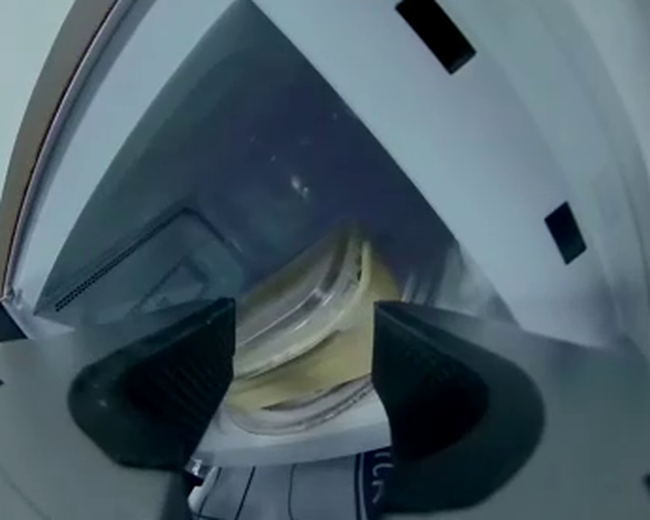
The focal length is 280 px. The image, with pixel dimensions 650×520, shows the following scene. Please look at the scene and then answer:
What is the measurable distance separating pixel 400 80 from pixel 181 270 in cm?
37.6

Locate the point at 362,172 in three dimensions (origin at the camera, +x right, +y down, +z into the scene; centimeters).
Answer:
(4.9, -10.8, 34.8)

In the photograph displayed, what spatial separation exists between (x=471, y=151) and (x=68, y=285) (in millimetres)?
310

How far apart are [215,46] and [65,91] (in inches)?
31.01

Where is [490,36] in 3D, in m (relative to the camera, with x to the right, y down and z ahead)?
(0.045, -0.052, 0.053)

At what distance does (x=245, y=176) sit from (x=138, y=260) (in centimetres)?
18.1

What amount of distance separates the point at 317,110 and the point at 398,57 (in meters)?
0.278

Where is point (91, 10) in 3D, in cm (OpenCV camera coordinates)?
(-46.9, -45.9, 30.3)

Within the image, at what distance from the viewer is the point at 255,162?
364mm

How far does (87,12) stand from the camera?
0.300 meters

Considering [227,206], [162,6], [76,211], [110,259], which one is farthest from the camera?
[227,206]

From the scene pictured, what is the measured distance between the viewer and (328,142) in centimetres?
33.2

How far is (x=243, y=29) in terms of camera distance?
0.214 ft

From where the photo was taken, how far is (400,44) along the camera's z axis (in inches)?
2.30

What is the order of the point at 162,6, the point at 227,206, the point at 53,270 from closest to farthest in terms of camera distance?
the point at 162,6 < the point at 53,270 < the point at 227,206

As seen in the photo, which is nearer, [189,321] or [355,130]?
[189,321]

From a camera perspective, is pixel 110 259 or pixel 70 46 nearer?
pixel 110 259

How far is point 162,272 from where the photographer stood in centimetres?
33.6

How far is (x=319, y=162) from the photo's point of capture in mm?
352

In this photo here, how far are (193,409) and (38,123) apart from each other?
869 mm

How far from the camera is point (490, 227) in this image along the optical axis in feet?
0.283

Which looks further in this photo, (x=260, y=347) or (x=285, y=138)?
(x=285, y=138)

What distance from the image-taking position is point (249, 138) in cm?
33.9
